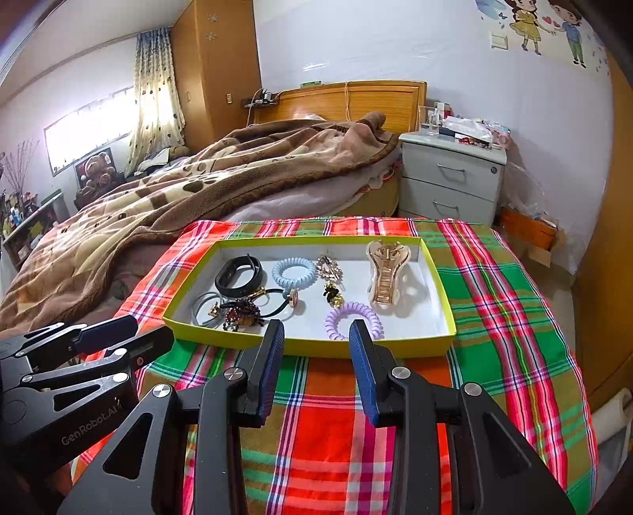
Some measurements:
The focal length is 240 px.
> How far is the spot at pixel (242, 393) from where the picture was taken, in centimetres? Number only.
7.2
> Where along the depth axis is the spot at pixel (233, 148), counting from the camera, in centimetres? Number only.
116.2
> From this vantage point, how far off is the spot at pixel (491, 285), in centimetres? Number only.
24.5
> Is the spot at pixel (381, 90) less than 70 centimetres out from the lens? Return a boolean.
false
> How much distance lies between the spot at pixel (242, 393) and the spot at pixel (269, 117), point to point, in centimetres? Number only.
207.6
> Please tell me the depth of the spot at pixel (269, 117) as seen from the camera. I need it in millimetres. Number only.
1691
